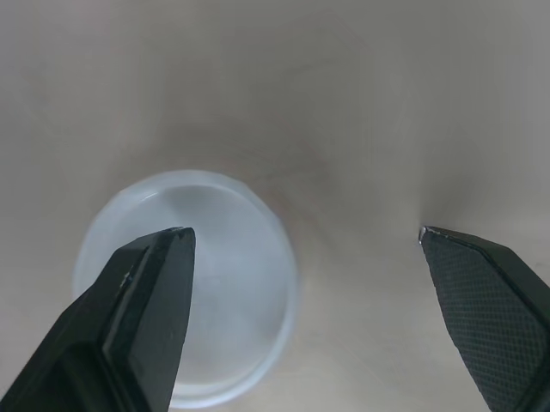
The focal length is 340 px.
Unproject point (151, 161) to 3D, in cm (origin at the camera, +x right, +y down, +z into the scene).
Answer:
(-3.9, -1.5, 10.7)

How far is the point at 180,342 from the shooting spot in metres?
0.082

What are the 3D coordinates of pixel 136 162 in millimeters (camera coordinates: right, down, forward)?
(-44, -15, 107)

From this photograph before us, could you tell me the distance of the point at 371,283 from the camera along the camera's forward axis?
102mm

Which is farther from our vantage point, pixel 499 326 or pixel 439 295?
pixel 439 295

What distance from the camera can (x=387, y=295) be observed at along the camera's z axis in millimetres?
101

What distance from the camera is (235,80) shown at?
0.107 meters

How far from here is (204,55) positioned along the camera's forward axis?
10.8 cm

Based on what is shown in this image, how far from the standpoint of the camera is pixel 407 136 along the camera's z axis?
0.331 feet

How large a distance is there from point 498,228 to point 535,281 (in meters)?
0.037

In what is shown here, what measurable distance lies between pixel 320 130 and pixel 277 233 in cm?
3.4

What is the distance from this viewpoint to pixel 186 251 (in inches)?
3.43

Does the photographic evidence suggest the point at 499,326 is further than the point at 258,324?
No

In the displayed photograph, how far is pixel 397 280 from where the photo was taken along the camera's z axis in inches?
4.00

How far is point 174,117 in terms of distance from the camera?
10.8 centimetres

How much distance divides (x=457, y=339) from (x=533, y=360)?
23mm

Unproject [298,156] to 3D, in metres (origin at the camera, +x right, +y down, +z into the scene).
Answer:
(0.007, -0.016, 0.104)

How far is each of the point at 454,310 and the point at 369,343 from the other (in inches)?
1.11

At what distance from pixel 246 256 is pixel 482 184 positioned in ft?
0.244

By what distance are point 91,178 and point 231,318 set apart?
0.064m
